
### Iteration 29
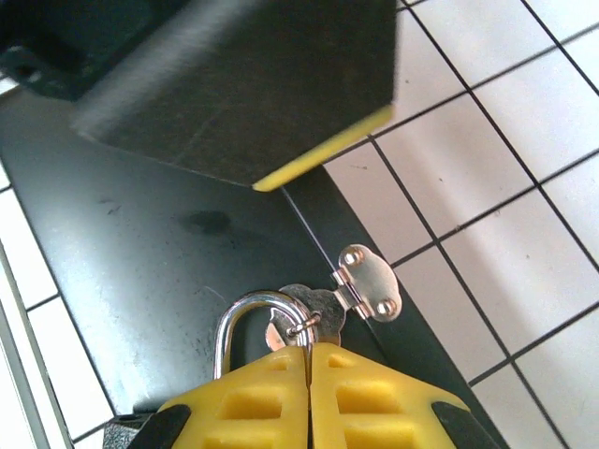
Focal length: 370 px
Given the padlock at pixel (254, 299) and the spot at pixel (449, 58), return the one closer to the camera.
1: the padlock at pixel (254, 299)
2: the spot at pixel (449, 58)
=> 1

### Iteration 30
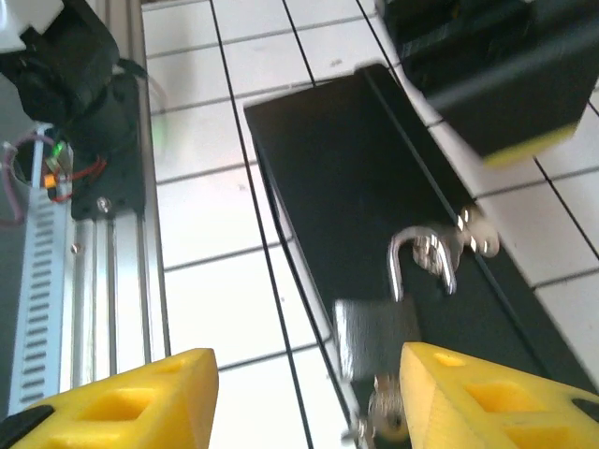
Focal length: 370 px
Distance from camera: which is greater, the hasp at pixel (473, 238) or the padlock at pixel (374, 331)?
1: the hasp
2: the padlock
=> 1
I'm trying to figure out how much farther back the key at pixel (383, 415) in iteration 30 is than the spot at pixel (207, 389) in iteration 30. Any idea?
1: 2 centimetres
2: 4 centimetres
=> 2
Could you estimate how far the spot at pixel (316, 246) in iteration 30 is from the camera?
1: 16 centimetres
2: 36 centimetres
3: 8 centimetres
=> 1
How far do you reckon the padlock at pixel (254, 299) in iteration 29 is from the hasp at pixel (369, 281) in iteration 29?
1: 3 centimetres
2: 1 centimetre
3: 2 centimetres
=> 1
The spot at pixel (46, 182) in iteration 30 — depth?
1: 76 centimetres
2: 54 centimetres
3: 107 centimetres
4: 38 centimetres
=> 4
